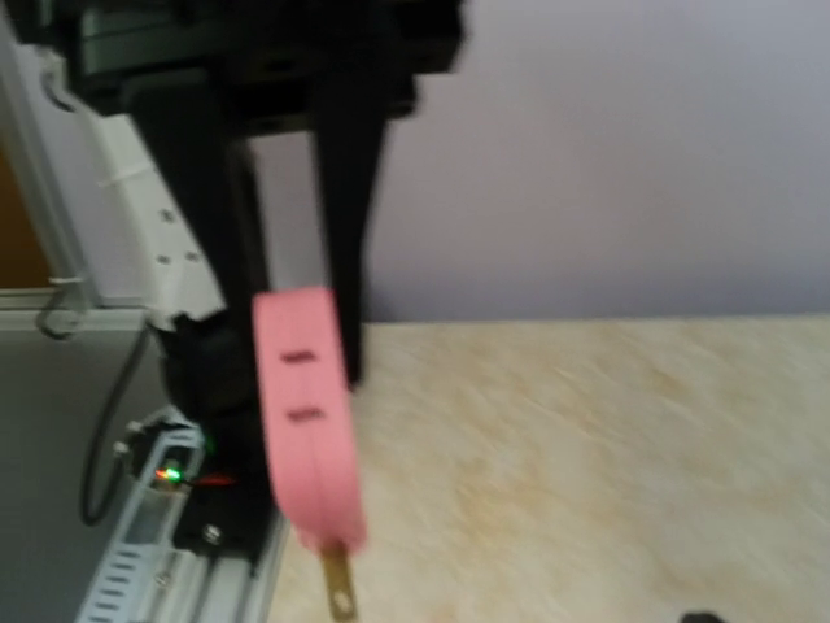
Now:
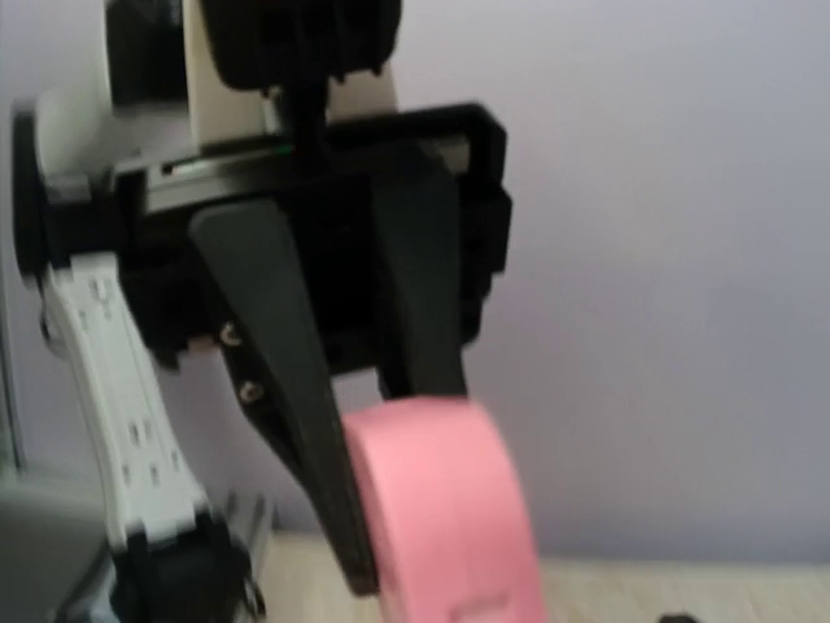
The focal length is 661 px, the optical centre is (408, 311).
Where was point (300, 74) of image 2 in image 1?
moved
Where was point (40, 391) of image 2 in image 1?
[95, 224]
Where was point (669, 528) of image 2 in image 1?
[745, 275]
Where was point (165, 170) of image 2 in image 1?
moved
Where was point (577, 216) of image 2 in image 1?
out of view
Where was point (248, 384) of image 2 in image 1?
moved
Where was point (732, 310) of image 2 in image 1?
[775, 20]
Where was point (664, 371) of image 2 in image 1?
[711, 97]
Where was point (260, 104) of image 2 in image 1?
out of view
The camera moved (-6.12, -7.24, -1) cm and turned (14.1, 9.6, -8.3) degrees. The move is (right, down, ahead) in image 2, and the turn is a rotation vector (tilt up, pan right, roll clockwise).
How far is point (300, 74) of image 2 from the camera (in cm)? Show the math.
Same point in image 1: it moved, so can't triangulate
Estimated depth ~ 12.2 cm
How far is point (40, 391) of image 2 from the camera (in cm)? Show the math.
Same point in image 1: (95, 224)
Lens distortion: too large to triangulate
Estimated depth ~ 61.8 cm
